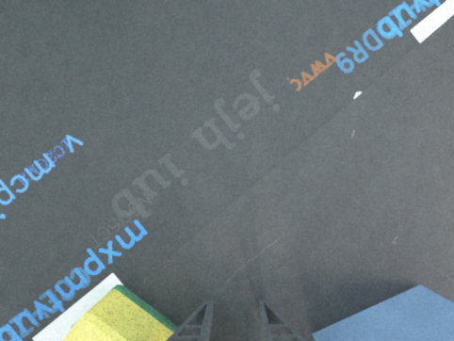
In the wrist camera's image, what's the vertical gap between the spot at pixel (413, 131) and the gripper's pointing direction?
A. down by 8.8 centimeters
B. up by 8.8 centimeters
B. up by 8.8 centimeters
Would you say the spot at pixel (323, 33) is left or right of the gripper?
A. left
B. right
B. right
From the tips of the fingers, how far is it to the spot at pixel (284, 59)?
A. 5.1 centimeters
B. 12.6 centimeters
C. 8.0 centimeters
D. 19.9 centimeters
B. 12.6 centimeters
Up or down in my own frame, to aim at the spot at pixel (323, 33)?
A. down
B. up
B. up
